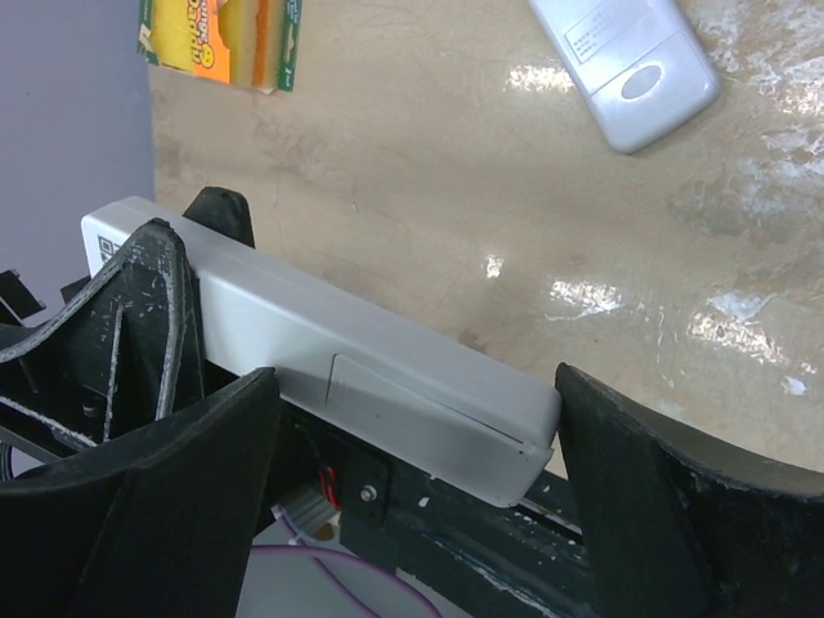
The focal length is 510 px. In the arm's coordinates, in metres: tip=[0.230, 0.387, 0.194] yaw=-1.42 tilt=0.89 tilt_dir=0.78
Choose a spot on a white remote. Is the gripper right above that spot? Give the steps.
White remote: pixel (641, 71)
Where the gripper would land: (417, 377)
Offset right in the picture ≈ 0.017 m
Offset up in the picture ≈ 0.115 m
Picture right, in the arm's axes = (cos(yaw), sin(yaw)) = (cos(-1.42), sin(-1.42)) = (0.150, -0.989)
Picture up, in the arm's axes = (-sin(yaw), cos(yaw)) = (0.989, 0.150)
Move = offset right × picture right + offset up × picture up = 0.017 × (0.150, -0.989) + 0.115 × (0.989, 0.150) = (0.116, 0.000) m
Target = tip + move = (0.230, 0.387) + (0.116, 0.000) = (0.346, 0.387) m
Distance to move = √(0.116² + 0.000²) = 0.116 m
Lined up (within 0.02 m)? 0.116 ≥ 0.02, so no
